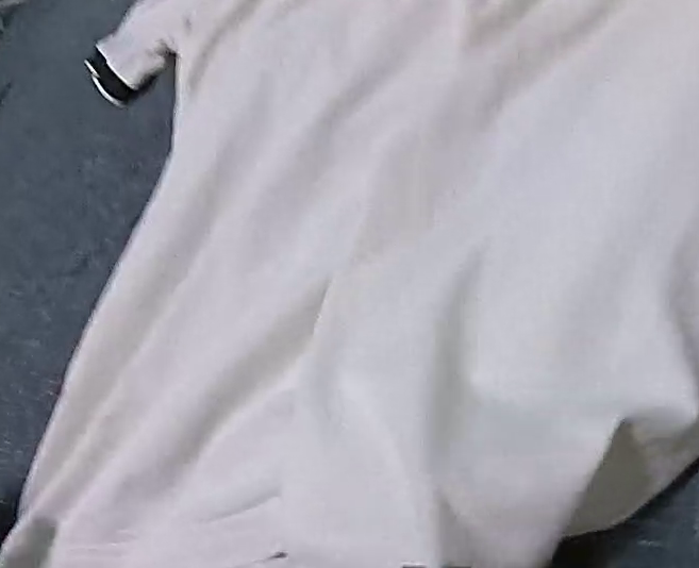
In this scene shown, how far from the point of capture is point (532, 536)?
147mm

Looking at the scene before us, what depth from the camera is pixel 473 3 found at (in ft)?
0.882

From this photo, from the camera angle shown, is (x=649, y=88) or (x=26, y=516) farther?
(x=26, y=516)

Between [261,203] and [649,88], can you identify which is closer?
[649,88]

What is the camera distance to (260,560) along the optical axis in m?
0.209

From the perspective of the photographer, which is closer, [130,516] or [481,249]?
[481,249]

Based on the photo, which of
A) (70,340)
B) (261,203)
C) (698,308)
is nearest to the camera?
(698,308)

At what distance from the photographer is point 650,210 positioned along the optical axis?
0.558 ft

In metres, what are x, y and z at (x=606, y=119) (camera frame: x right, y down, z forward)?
(0.081, -0.057, 0.200)

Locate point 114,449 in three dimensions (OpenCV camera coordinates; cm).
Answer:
(-11.3, 7.3, 28.9)

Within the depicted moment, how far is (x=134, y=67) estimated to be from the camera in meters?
0.504

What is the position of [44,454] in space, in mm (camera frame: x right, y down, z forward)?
(-167, 83, 318)

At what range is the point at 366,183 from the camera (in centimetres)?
25.9

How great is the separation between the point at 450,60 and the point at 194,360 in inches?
6.54

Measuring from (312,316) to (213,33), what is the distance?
28.7 centimetres

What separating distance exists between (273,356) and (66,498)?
5.66 inches

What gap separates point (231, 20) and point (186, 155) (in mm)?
124

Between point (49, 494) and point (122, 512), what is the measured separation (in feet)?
0.208

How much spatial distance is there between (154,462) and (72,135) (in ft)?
1.345

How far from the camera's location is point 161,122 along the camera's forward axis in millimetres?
441

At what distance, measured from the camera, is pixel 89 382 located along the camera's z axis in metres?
0.321

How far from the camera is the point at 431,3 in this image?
291mm

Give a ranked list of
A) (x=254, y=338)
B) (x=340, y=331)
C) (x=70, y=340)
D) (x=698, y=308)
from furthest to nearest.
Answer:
(x=70, y=340)
(x=254, y=338)
(x=340, y=331)
(x=698, y=308)
